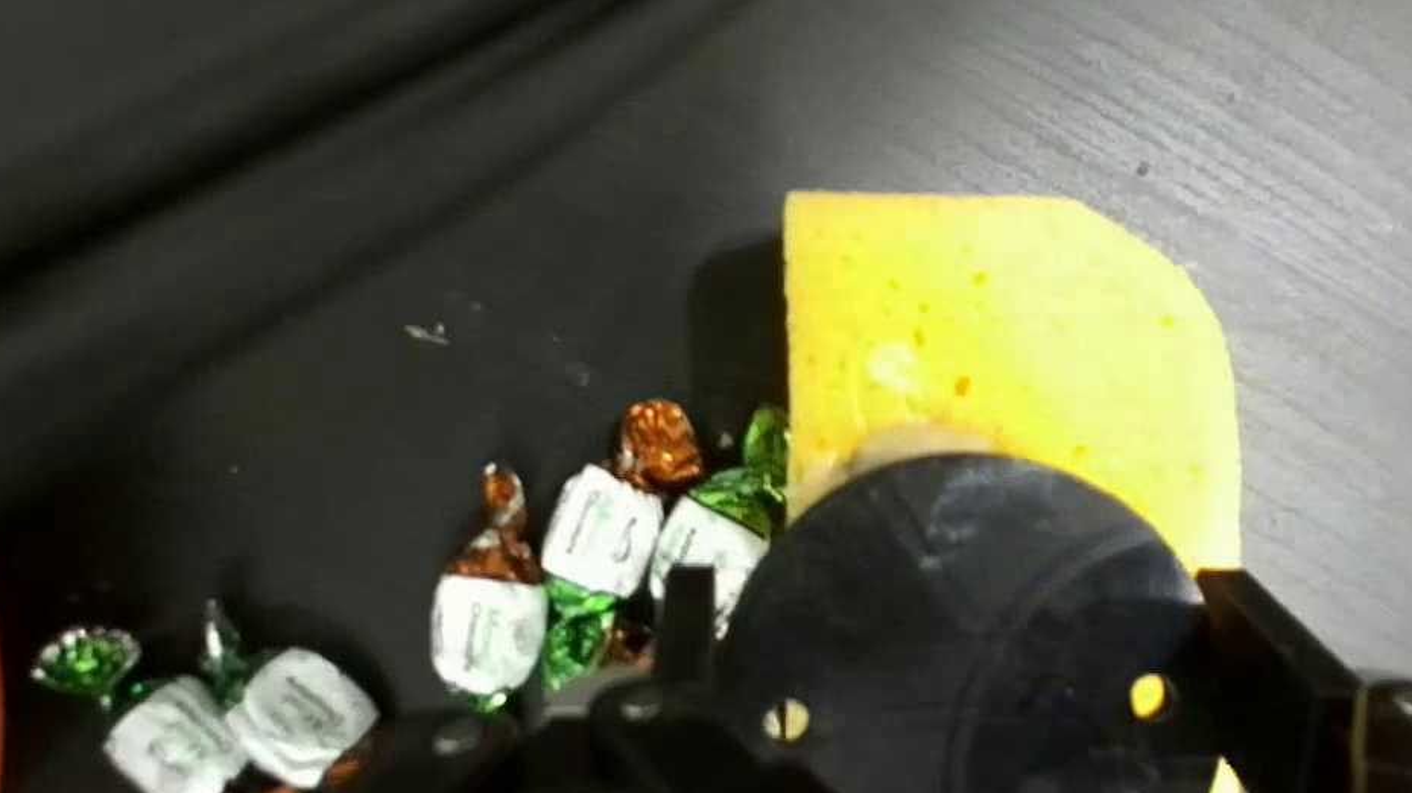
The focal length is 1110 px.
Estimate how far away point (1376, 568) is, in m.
0.24
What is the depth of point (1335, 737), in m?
0.12
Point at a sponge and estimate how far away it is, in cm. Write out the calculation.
Pixel: (1002, 325)
Opposite edges: (790, 374), (1233, 386)
Apparent size = √((1233 - 790)² + (386 - 374)²) = 443 px
True size ≈ 6.7 cm
Depth = focal length · true size / apparent size = 1110 · 6.7 / 443 = 16.8 cm
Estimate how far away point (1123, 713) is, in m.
0.14
